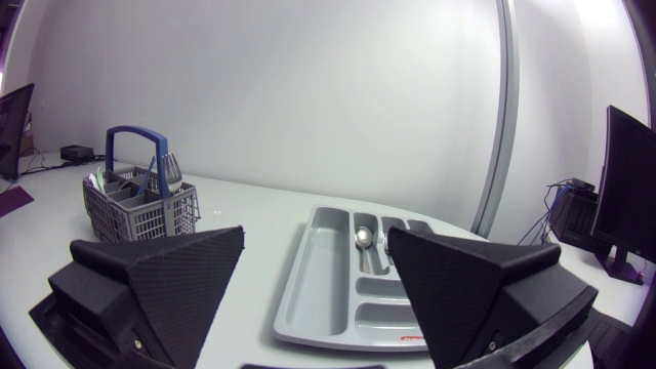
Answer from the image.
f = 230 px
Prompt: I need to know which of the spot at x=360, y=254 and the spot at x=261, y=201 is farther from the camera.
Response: spot at x=261, y=201

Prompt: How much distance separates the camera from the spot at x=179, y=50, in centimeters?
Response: 70.3

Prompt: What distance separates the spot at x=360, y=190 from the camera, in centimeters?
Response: 82.3

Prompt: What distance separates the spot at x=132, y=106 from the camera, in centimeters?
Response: 74.6

